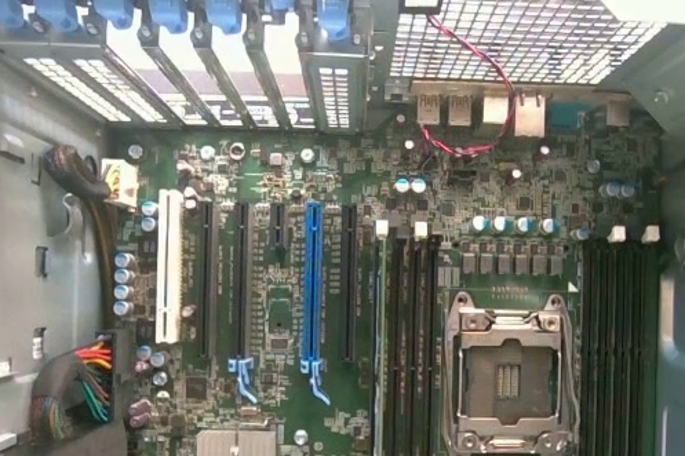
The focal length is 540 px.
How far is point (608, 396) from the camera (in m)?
0.32
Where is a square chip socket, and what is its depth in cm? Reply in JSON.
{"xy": [509, 394], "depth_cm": 31.9}
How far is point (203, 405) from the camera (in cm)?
31.6
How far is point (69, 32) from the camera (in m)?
0.21
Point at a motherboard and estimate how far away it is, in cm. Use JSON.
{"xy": [353, 312], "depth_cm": 31.7}
